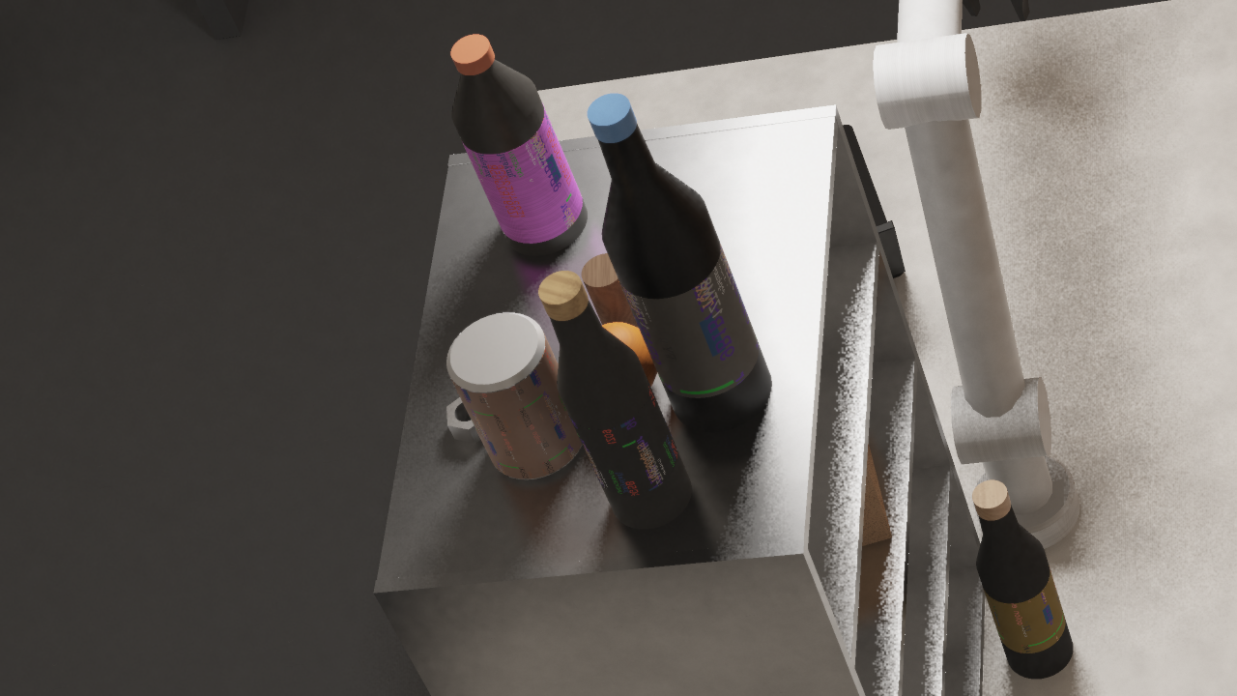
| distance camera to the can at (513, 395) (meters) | 2.36 |
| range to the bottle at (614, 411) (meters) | 2.28 |
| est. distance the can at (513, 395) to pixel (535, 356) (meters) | 0.03 |
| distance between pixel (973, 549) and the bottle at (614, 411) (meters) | 0.81 |
